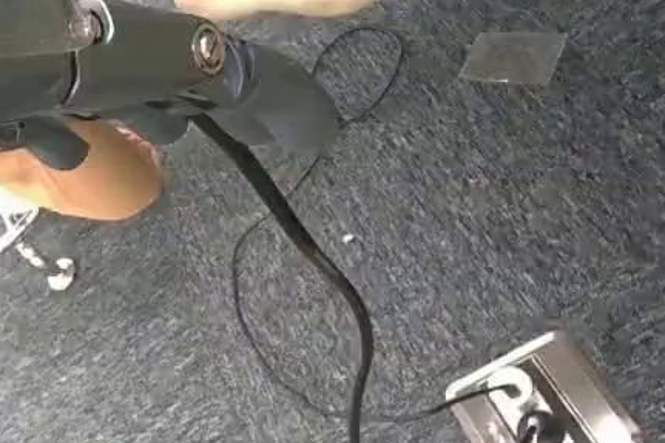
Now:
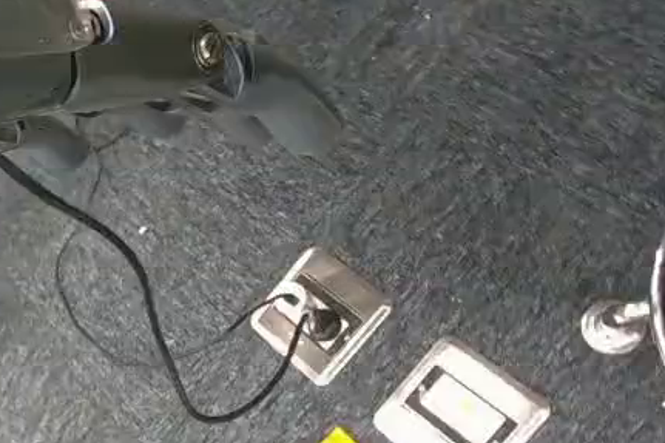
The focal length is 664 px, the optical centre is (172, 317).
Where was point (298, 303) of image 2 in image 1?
[518, 397]
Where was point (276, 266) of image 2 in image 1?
[500, 337]
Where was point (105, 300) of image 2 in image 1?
[280, 301]
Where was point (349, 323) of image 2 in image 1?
[575, 441]
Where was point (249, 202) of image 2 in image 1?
[489, 249]
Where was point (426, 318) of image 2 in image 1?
out of view
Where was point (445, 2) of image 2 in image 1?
out of view
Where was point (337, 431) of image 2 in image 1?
out of view
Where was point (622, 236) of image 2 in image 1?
out of view
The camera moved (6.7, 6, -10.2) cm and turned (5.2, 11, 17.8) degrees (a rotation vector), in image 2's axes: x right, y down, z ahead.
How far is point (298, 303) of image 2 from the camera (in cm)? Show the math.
Same point in image 1: (518, 397)
Lens distortion: small
Without the rotation = (518, 397) rotated by (-5.2, -11, -17.8) degrees = (389, 366)
Shift in x = 389 - 298 = 91 px
Pixels from centre = 389 - 172 = 217 px
Depth = (focal length * move right - pixels from centre * move ahead) / shift = (664 * 6.7 - 217 * (-10.2)) / 91 = (4448.8 - (-2213.4)) / 91 = 6662.2 / 91 = 73.2 cm
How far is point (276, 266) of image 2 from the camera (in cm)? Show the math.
Same point in image 1: (500, 337)
Lens distortion: small
Without the rotation = (500, 337) rotated by (-5.2, -11, -17.8) degrees = (356, 318)
Shift in x = 356 - 276 = 80 px
Pixels from centre = 356 - 172 = 184 px
Depth = (focal length * move right - pixels from centre * move ahead) / shift = (664 * 6.7 - 184 * (-10.2)) / 80 = (4448.8 - (-1876.8)) / 80 = 6325.6 / 80 = 79.1 cm
